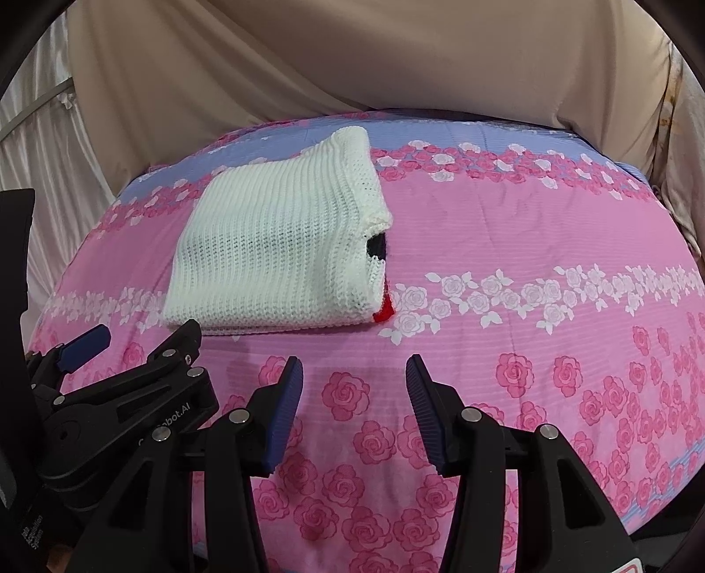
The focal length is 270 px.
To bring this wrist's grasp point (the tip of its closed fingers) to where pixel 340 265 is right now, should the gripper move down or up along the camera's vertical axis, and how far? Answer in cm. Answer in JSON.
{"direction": "up", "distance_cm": 5.6}

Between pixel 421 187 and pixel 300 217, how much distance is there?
0.19 m

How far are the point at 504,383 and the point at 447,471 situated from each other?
0.16 m

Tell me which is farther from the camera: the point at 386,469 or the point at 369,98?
the point at 369,98

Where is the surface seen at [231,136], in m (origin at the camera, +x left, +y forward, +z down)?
(0.345, 0.607, -0.430)

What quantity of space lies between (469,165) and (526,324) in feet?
0.88

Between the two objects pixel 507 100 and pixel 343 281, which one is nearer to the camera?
pixel 343 281

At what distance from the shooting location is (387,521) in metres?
0.14

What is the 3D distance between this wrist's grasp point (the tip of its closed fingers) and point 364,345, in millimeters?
97

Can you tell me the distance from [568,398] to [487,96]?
0.54 metres

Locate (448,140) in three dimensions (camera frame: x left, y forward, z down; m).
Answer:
(-0.165, 0.408, -0.267)

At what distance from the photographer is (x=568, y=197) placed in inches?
11.99

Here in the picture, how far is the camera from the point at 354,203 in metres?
0.23

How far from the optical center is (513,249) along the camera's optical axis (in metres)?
0.26

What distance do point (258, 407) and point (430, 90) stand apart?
598mm

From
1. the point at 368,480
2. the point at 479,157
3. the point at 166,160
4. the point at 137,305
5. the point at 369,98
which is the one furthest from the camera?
the point at 166,160

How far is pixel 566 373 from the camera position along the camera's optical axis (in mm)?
177

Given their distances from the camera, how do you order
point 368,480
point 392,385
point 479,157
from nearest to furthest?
point 368,480 < point 392,385 < point 479,157

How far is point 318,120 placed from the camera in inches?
21.93

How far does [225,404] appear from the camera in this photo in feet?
0.67

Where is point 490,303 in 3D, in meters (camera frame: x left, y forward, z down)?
(-0.126, 0.232, 0.011)

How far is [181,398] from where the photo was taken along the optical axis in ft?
0.29

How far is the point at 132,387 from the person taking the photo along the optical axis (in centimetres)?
8.3

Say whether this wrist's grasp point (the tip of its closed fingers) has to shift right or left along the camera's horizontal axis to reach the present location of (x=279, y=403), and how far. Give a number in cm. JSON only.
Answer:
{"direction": "left", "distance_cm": 2.8}

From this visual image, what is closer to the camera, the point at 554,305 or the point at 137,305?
the point at 554,305

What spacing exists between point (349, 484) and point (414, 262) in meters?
0.21

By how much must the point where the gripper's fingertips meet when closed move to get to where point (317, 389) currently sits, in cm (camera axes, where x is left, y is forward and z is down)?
(3.1, 7.8, 4.3)
